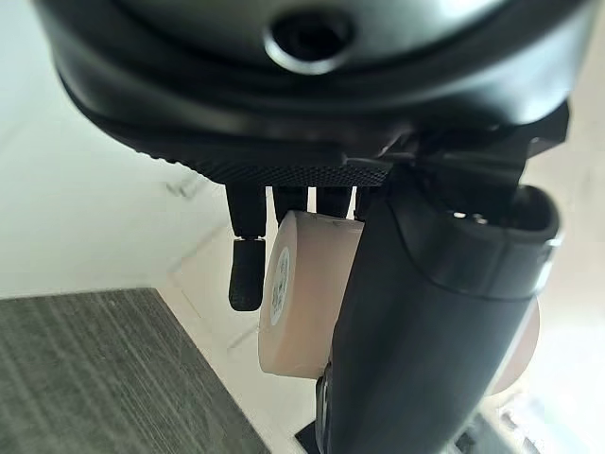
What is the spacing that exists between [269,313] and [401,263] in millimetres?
71

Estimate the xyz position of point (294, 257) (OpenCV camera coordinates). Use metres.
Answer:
(-0.008, 0.007, 0.099)

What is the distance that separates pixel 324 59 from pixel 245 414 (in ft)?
4.08

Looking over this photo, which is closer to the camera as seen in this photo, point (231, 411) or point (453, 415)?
point (453, 415)

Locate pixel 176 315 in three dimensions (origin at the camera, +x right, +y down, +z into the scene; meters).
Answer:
(-0.540, 0.295, 1.107)

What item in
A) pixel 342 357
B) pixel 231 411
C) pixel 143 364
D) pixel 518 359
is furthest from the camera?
pixel 231 411

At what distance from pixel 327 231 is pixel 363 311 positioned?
0.04 m

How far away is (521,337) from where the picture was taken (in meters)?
0.10

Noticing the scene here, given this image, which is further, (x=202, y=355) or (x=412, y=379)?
(x=202, y=355)

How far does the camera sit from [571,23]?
4.0 centimetres

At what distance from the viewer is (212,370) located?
1.07 metres

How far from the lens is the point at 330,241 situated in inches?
3.96

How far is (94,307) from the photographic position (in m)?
0.85

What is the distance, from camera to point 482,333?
0.06m

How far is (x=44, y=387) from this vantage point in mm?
600

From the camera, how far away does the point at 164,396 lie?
828mm

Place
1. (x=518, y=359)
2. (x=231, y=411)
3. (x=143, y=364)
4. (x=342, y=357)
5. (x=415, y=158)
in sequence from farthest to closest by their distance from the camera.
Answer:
(x=231, y=411) → (x=143, y=364) → (x=518, y=359) → (x=342, y=357) → (x=415, y=158)

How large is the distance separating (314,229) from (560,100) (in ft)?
0.23

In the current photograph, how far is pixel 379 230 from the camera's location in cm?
6.8

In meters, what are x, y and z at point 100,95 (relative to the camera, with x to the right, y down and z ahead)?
(-0.037, -0.025, 0.049)

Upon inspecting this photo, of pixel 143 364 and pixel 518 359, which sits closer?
pixel 518 359

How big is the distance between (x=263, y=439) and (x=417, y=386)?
1.21 meters

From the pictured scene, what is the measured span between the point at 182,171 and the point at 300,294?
2.602ft
